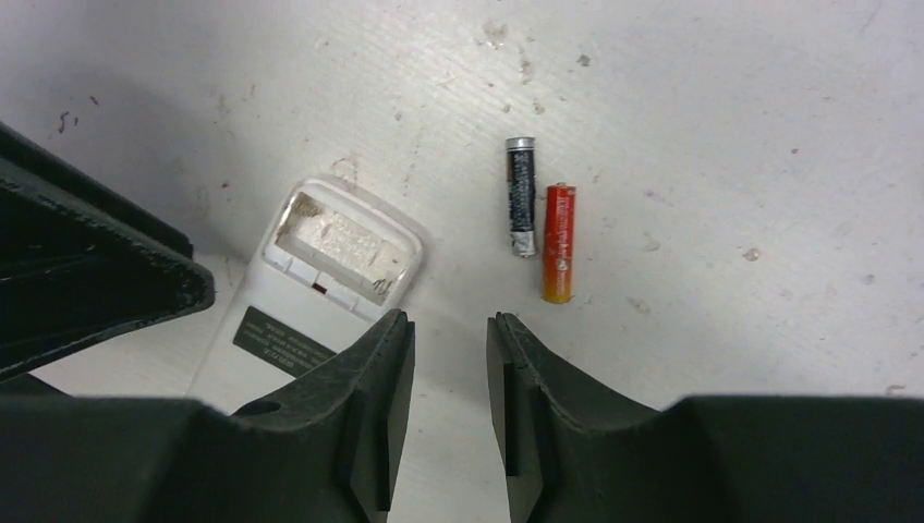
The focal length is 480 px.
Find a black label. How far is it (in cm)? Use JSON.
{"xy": [267, 338], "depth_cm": 17.4}
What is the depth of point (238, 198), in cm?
18.4
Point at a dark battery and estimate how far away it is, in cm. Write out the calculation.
Position in the image: (521, 146)
Edge pixels: (520, 137), (522, 256)
Size in the image = √((522 − 520)² + (256 − 137)²) = 119 px
True size ≈ 4.2 cm
Depth = focal length × true size / size in the image = 480 × 4.2 / 119 = 16.9 cm
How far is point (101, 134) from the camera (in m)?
0.183
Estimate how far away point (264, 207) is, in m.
0.184
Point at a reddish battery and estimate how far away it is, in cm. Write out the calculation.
Position in the image: (559, 211)
Edge pixels: (556, 303), (561, 183)
Size in the image = √((561 − 556)² + (303 − 183)²) = 120 px
True size ≈ 4.3 cm
Depth = focal length × true size / size in the image = 480 × 4.3 / 120 = 17.2 cm
